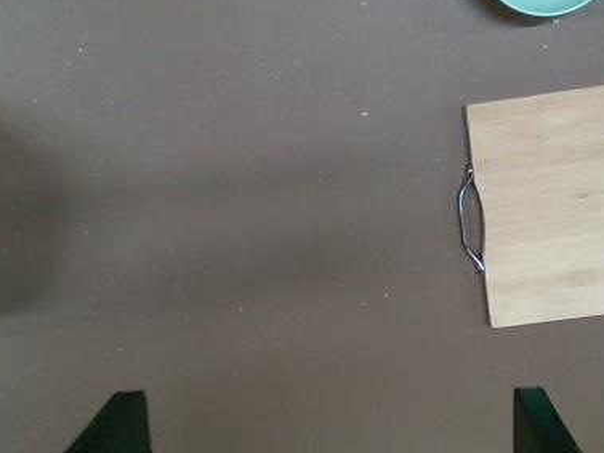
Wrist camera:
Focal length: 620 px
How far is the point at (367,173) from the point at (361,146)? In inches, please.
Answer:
~1.1 inches
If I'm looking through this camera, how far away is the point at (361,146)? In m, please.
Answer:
The point at (361,146) sits about 0.624 meters away.
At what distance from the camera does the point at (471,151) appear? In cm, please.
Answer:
Roughly 60.3 centimeters.
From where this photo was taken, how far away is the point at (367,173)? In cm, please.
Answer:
Maybe 63.0 centimeters.
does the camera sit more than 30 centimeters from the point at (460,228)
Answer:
Yes
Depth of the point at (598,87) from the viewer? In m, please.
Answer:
About 0.570 meters from the camera.
